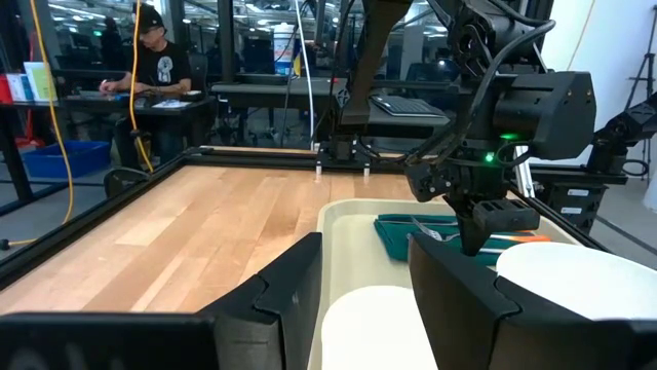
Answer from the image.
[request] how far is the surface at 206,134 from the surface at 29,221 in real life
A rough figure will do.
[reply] around 1.5 m
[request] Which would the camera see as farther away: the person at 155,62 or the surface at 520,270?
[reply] the person at 155,62
